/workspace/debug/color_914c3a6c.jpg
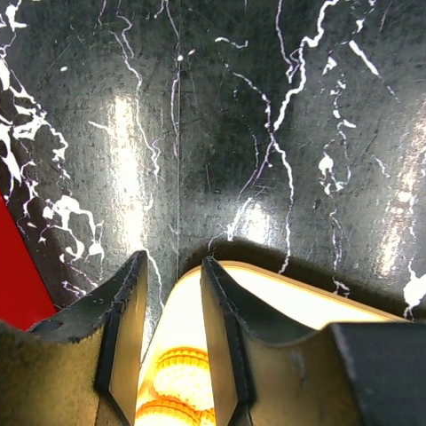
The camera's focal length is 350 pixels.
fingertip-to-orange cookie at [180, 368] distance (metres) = 0.103
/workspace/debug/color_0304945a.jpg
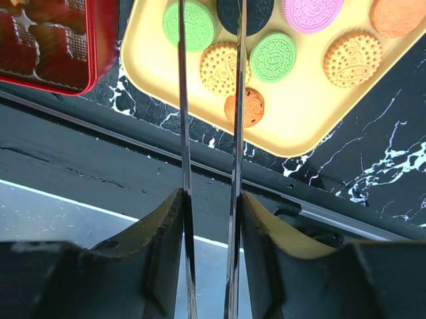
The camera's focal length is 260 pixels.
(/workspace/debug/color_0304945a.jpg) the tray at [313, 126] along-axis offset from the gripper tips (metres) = 0.132
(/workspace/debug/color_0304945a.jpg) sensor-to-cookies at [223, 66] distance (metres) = 0.235
